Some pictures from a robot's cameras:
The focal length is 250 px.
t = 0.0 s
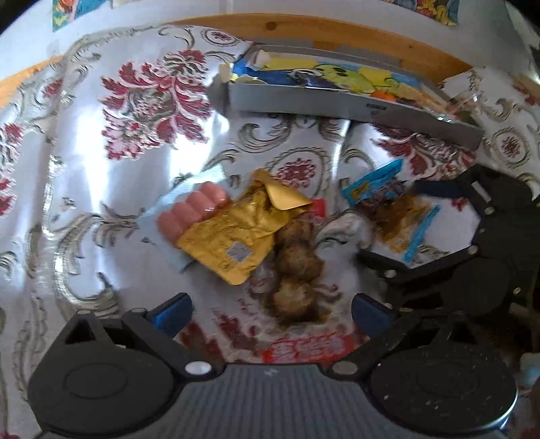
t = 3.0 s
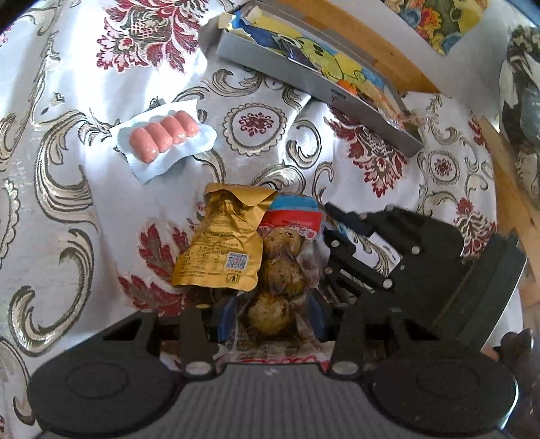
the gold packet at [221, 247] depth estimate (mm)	174
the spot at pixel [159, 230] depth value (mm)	169
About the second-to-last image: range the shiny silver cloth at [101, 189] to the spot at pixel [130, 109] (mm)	111
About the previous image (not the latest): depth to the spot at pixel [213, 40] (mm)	291
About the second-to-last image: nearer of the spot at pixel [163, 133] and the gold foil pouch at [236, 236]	gold foil pouch at [236, 236]
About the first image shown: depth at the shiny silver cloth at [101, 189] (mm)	171
